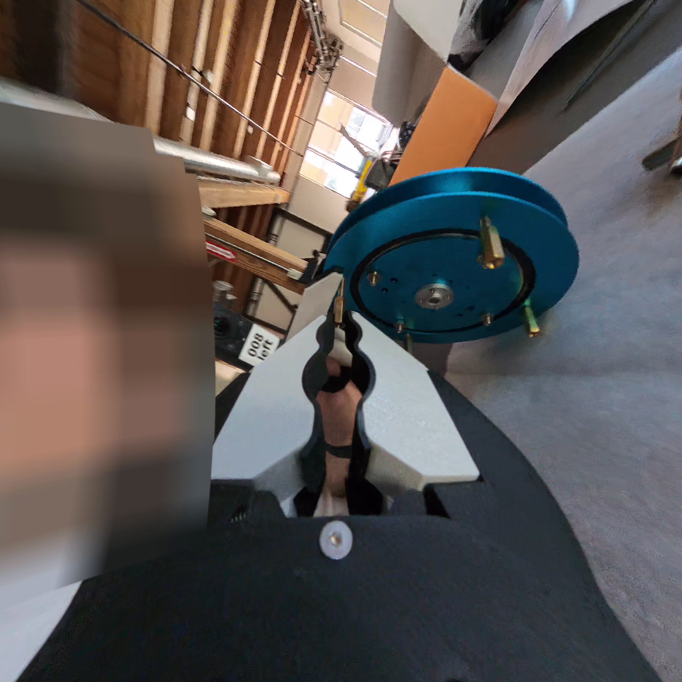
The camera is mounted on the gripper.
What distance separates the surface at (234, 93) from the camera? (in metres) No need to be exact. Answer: It's 4.42 m away.
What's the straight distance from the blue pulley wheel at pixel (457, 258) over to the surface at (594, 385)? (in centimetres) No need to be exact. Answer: Close to 7 cm.
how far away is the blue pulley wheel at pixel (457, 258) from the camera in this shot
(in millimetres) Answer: I'd say 127 mm.
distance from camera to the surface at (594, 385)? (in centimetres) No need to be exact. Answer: It's roughly 11 cm from the lens.
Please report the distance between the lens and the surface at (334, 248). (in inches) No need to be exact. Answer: Close to 5 in.
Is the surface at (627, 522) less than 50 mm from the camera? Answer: no
